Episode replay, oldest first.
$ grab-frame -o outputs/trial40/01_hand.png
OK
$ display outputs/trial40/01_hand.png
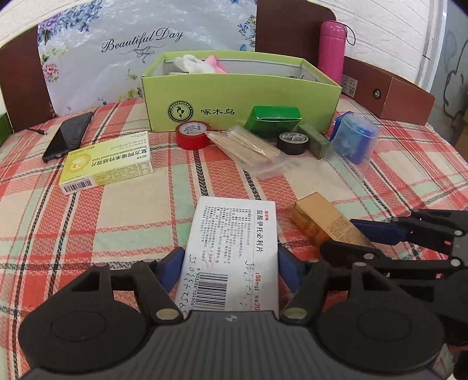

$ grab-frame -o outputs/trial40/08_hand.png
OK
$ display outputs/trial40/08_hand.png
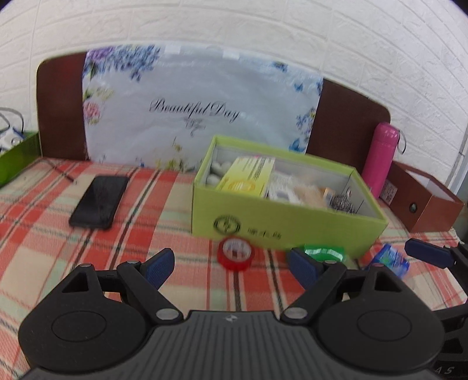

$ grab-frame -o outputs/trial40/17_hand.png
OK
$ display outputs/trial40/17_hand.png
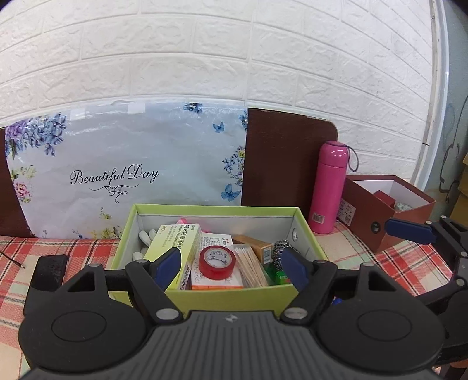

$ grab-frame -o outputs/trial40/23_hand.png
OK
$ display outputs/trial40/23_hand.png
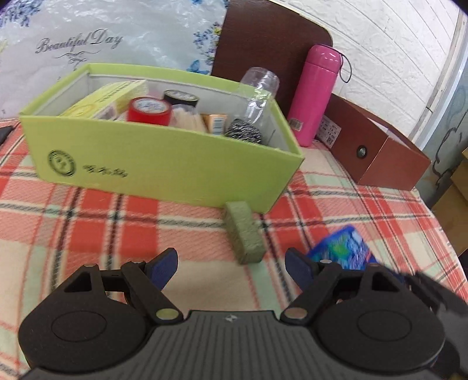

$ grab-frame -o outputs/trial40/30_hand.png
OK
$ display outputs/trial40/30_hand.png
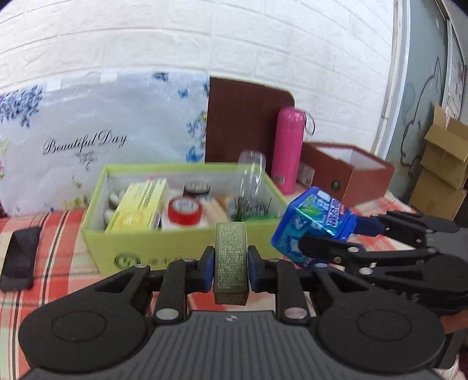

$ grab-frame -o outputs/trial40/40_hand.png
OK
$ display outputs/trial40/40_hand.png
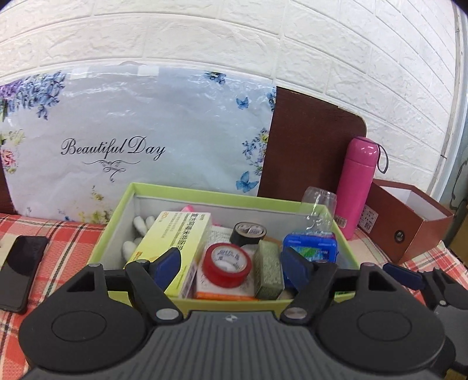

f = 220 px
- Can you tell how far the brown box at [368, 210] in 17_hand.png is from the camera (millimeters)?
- It's roughly 404 millimetres from the lens.
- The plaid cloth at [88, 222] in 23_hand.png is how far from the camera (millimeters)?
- It's 171 millimetres away.
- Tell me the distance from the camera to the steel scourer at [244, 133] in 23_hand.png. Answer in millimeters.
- It's about 246 millimetres away.
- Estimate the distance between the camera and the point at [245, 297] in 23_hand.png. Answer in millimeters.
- Somewhere near 171 millimetres.
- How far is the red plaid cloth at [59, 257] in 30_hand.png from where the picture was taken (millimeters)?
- Depth: 249 millimetres.
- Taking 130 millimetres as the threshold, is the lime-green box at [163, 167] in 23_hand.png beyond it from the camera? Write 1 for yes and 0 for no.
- 1
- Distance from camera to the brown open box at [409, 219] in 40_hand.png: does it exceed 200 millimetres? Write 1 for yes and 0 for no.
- 1
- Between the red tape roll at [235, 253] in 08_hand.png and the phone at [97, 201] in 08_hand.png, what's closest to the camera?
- That's the red tape roll.
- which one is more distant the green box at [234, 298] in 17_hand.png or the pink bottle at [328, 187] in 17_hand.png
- The farther one is the pink bottle.
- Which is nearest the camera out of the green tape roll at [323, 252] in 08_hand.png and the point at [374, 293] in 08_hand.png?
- The point at [374, 293] in 08_hand.png is the nearer one.
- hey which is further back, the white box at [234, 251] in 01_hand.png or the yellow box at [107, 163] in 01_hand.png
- Farther: the yellow box
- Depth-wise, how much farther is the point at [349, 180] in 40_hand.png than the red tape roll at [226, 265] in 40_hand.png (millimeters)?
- 152 millimetres, approximately.
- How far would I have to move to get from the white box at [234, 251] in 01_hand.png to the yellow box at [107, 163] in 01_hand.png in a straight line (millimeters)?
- Estimated: 175 millimetres.
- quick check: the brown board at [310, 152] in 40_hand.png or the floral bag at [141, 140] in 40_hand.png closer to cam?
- Pretty sure it's the floral bag.
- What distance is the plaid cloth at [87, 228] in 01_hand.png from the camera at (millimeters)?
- Roughly 178 millimetres from the viewpoint.
